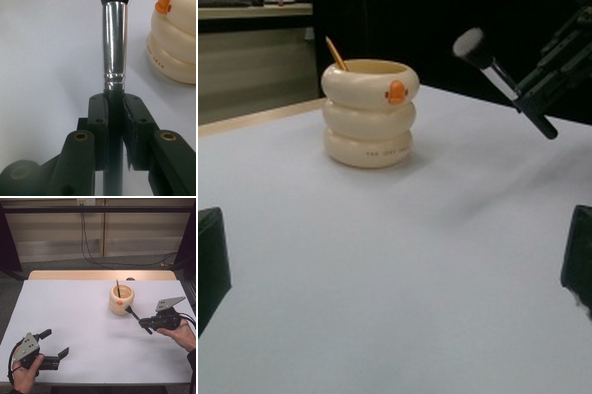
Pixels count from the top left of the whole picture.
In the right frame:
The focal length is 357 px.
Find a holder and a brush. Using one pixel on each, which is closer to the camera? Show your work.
Holder: pixel (369, 115), depth ≈ 35.3 cm
Brush: pixel (494, 66), depth ≈ 30.0 cm
Comparison: 30.0 < 35.3
Answer: brush
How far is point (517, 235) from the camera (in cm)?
28.9
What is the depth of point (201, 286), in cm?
8.0
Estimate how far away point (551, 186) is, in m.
0.365
